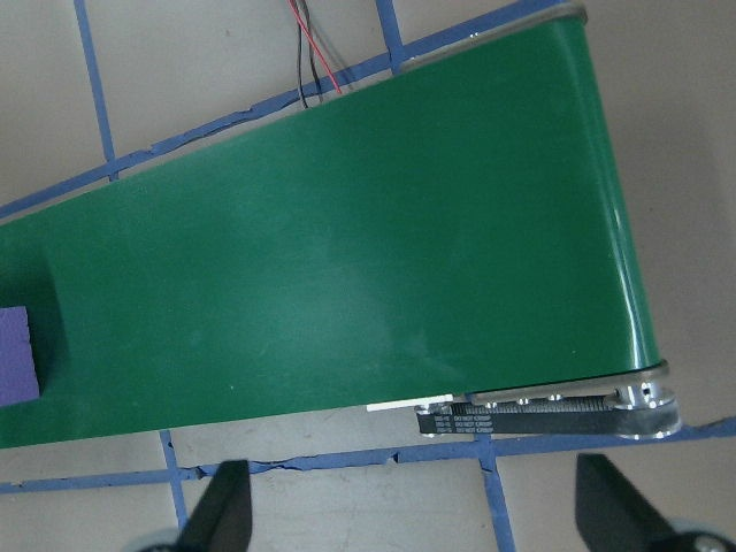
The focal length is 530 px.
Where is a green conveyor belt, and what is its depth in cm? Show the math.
Location: (415, 236)
Edges: (266, 126), (331, 407)
Size in pixels = sqrt((331 - 266)^2 + (407 - 126)^2) = 288 px
Physical size: about 14.8 cm
Distance = focal length * physical size / size in pixels = 530 * 14.8 / 288 = 27.2 cm
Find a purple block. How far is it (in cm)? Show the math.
Location: (18, 384)
Edges: (19, 307), (19, 401)
Size in pixels = 401 - 307 = 94 px
Physical size: about 6.1 cm
Distance = focal length * physical size / size in pixels = 530 * 6.1 / 94 = 34.4 cm
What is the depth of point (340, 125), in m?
0.260
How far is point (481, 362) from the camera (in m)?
0.238
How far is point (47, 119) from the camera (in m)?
0.432
